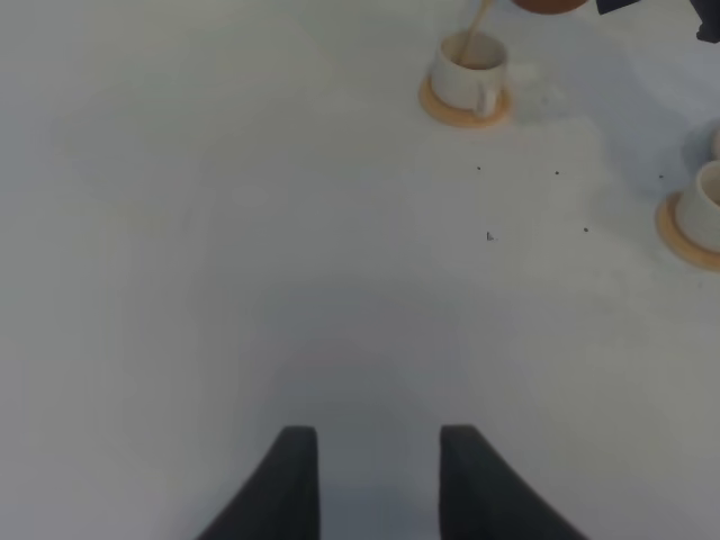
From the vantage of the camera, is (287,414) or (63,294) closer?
(287,414)

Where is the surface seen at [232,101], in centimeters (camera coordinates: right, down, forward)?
(-10.4, -13.5, 56.6)

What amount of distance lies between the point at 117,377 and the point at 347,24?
1.292ft

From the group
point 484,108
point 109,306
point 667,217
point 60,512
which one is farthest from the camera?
point 484,108

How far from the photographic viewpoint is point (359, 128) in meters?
0.55

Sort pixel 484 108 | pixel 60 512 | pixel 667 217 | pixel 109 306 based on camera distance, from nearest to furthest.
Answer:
pixel 60 512, pixel 109 306, pixel 667 217, pixel 484 108

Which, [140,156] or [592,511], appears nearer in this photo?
[592,511]

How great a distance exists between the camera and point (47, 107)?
1.826 feet

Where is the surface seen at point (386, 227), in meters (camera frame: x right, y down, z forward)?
(0.020, -0.027, 0.483)

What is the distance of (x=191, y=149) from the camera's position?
1.738ft

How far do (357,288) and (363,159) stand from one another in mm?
126

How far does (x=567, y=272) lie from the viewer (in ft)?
1.51

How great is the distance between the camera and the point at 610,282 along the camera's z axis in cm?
45.6

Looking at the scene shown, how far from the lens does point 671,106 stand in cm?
57.6

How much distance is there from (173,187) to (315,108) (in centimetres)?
13.7

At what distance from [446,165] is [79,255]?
0.889ft

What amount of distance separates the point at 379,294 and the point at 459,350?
0.06m

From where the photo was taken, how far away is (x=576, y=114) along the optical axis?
56.7 cm

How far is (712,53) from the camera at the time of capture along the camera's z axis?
2.046ft

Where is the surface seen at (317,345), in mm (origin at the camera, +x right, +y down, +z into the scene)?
(-25, 49, 421)

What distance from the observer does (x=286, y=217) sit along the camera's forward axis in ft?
1.60

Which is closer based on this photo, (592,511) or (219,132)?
(592,511)

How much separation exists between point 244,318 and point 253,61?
271 mm
